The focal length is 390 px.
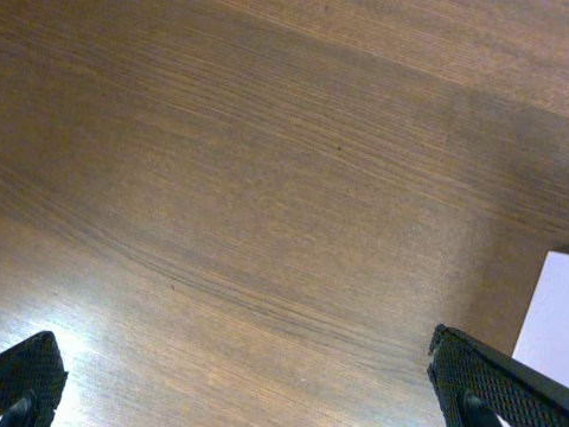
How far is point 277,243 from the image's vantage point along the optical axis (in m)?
0.377

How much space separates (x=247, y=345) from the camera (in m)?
0.382

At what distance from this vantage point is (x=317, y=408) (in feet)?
1.247

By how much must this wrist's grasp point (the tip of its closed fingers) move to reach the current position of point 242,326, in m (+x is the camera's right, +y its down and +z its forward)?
(-0.033, 0.079, 0.287)

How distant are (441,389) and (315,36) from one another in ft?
1.136

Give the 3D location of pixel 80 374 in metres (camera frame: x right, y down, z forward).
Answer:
(-0.220, 0.173, 0.394)

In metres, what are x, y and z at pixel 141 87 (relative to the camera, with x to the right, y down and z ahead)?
(-0.146, -0.129, 0.380)

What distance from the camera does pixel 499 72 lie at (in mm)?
361

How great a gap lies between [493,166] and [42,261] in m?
0.461

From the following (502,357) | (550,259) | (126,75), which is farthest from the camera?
(126,75)

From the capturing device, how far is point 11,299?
39.6 cm

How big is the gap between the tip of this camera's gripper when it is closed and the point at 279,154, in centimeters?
29.4

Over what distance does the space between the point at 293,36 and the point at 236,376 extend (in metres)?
0.339

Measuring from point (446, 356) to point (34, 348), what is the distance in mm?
93

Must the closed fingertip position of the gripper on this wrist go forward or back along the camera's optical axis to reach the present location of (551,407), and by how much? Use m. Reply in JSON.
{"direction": "back", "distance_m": 0.032}

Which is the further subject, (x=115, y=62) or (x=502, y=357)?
(x=115, y=62)

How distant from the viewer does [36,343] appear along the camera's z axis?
0.264 ft

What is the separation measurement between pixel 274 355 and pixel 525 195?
0.276 meters

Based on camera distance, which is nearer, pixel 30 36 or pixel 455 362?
pixel 455 362

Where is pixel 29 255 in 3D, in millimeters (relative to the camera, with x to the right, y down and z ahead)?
(-277, 46, 393)

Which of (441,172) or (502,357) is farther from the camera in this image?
(441,172)

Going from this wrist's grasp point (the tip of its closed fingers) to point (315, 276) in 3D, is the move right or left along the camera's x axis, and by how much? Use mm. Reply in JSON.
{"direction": "right", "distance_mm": 39}

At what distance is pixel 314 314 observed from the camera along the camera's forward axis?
377 millimetres

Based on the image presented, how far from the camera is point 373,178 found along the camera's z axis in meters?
0.370

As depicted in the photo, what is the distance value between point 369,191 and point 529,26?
0.657ft

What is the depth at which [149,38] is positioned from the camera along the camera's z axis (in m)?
0.378

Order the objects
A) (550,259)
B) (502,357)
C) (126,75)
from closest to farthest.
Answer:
(502,357)
(550,259)
(126,75)
